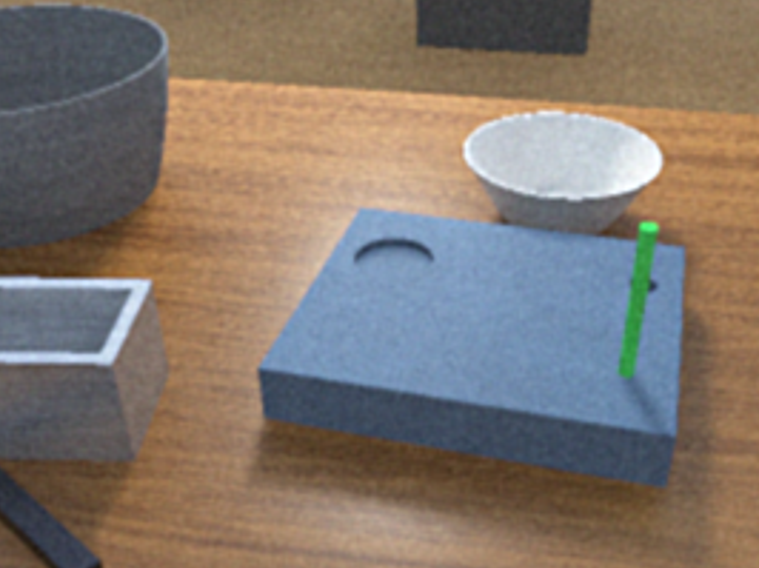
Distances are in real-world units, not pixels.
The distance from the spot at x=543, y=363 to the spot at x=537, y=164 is 21.2 centimetres.
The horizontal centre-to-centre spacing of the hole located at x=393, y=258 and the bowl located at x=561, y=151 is 12.8 centimetres.
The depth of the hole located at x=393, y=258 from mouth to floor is 0.5 centimetres.
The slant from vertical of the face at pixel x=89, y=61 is 11 degrees.
